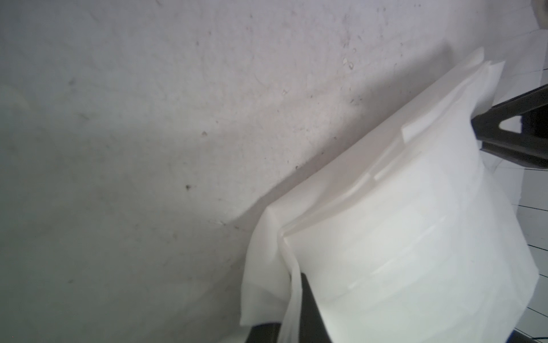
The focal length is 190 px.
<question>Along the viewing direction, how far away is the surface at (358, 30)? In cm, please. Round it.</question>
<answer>11 cm.</answer>
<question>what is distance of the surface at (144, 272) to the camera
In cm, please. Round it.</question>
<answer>7 cm.</answer>
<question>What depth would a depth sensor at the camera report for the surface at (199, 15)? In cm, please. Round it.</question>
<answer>7 cm.</answer>
